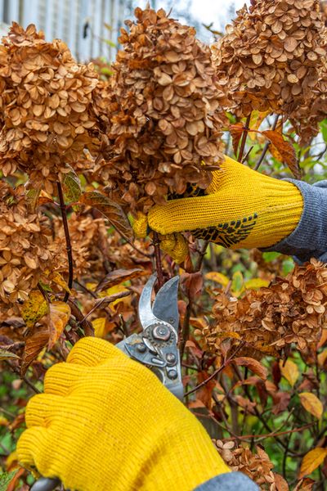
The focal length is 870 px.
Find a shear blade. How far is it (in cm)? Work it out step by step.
Location: (167, 303)
Edges: (167, 322), (171, 278)
Span in the image = √((171 - 167)² + (322 - 278)²) = 44 px
Real span ≈ 4.1 cm
Depth = focal length × real span / span in the image = 870 × 4.1 / 44 = 81.1 cm
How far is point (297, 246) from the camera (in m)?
0.94
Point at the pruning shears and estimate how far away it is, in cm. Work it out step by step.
Location: (150, 344)
Edges: (51, 490), (178, 277)
Span in the image = √((178 - 51)² + (490 - 277)²) = 248 px
Real span ≈ 22.5 cm
Depth = focal length × real span / span in the image = 870 × 22.5 / 248 = 78.9 cm
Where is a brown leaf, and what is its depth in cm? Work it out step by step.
Location: (109, 211)
Edges: (84, 192), (133, 236)
Span in the image = √((133 - 84)² + (236 - 192)²) = 66 px
Real span ≈ 6.5 cm
Depth = focal length × real span / span in the image = 870 × 6.5 / 66 = 85.7 cm
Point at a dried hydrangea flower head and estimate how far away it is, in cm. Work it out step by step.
Location: (161, 111)
Edges: (156, 201), (164, 11)
Span in the image = √((164 - 156)² + (201 - 11)²) = 190 px
Real span ≈ 16.8 cm
Depth = focal length × real span / span in the image = 870 × 16.8 / 190 = 76.9 cm
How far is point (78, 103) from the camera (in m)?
0.78
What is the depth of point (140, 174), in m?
0.80
